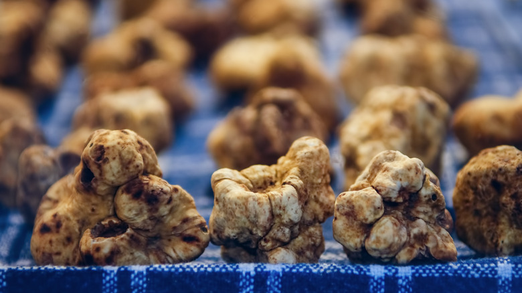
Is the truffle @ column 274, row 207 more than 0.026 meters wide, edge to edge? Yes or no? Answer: Yes.
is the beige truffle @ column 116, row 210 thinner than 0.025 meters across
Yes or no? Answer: No.
